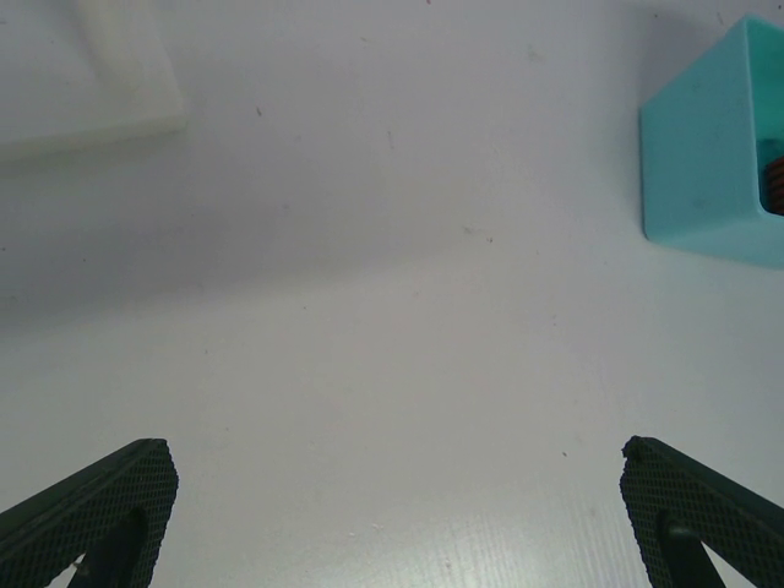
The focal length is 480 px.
In the gripper's frame, the white base plate @ (58, 107) sits relative to its pointing line, up or down, at 60 millimetres up.
Your fingertips get to the teal bin @ (712, 129) if you move the hand 169 millimetres right, 45 millimetres up and 193 millimetres forward.
To grasp the white base plate @ (58, 107), the jaws have to slide left.
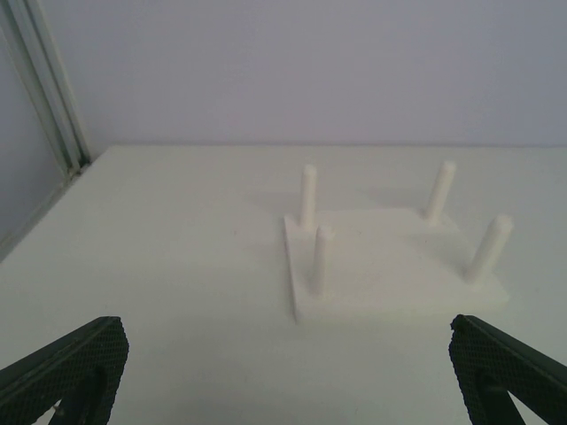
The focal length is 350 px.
To grasp the white peg block @ (499, 230), the jaws have to slide right.
